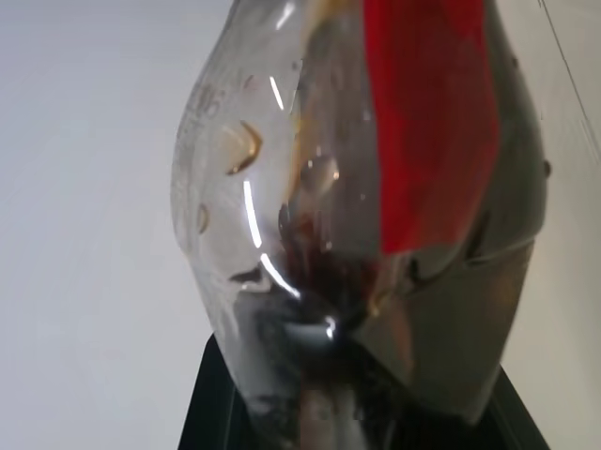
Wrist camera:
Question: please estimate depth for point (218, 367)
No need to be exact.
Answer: Roughly 7cm.

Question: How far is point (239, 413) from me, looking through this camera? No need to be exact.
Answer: Roughly 6cm from the viewpoint.

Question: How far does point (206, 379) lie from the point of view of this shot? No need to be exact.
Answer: Maybe 7cm.

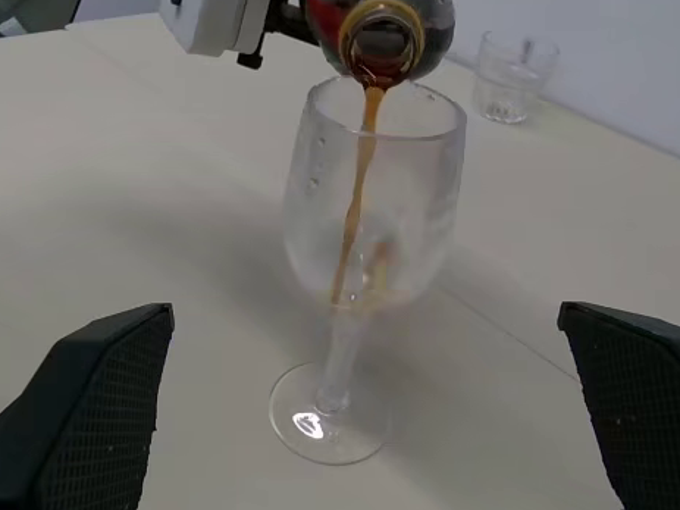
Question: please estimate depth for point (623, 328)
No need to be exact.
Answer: Roughly 9cm.

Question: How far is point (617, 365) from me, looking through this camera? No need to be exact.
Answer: Roughly 9cm from the viewpoint.

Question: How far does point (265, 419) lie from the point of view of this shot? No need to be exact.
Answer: Maybe 32cm.

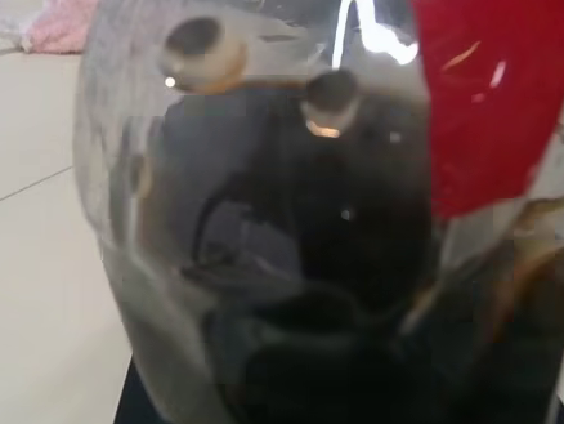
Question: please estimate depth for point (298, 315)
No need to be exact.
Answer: Roughly 12cm.

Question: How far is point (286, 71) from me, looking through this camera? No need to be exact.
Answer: Roughly 17cm from the viewpoint.

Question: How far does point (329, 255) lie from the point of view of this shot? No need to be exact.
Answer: Maybe 13cm.

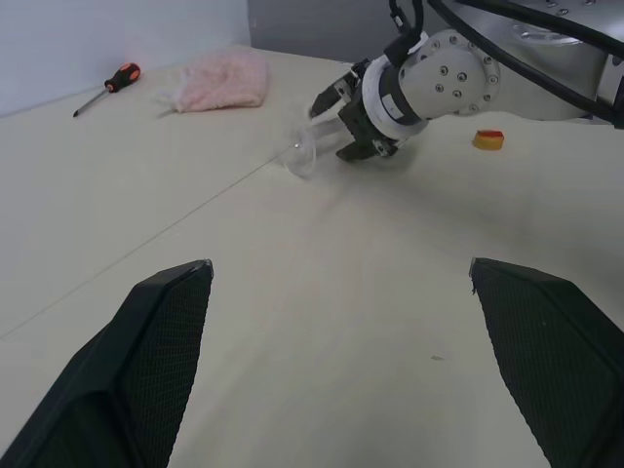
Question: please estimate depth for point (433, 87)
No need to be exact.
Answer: Roughly 28cm.

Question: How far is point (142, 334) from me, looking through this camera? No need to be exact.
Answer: Roughly 7cm from the viewpoint.

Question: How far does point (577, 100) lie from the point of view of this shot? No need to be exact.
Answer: Maybe 20cm.

